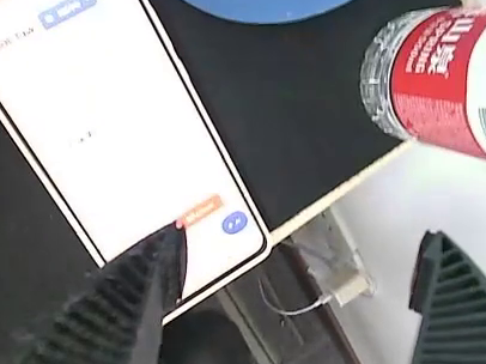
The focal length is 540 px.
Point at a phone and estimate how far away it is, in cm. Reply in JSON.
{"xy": [96, 92], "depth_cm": 23.2}
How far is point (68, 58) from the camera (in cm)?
22.6
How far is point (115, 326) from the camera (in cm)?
9.9
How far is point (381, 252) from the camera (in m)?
0.715
